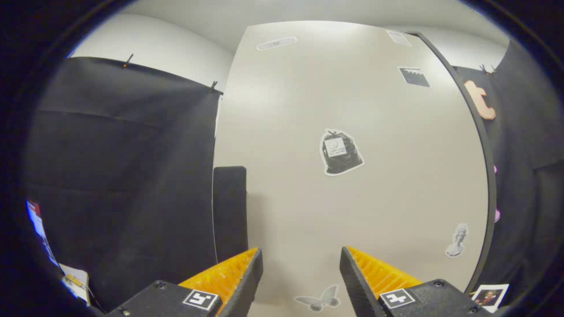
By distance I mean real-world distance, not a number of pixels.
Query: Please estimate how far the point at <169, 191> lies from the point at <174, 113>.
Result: roughly 18.1 in
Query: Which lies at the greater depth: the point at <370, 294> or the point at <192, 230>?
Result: the point at <192, 230>
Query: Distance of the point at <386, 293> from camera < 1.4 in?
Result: nope
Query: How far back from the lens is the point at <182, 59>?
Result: roughly 56.3 in
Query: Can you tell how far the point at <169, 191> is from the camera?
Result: roughly 28.5 in
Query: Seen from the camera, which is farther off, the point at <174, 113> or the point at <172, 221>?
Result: the point at <174, 113>
